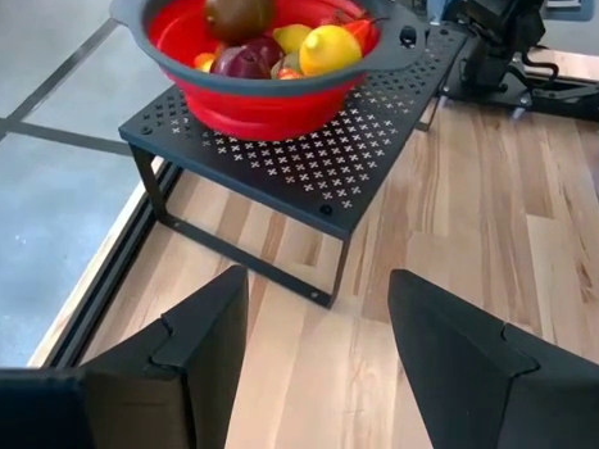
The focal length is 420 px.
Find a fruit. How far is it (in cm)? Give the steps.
Position in the image: (329, 50)
Edges: (299, 58), (356, 39)
Apparent span = √((356 - 299)² + (58 - 39)²) = 60 px
Physical span ≈ 4.2 cm
Depth = focal length · physical span / apparent span = 420 · 4.2 / 60 = 29.4 cm
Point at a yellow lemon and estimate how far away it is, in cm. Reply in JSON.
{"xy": [289, 36], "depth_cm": 36.9}
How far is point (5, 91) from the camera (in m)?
2.05
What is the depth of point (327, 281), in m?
0.43
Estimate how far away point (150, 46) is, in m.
0.29
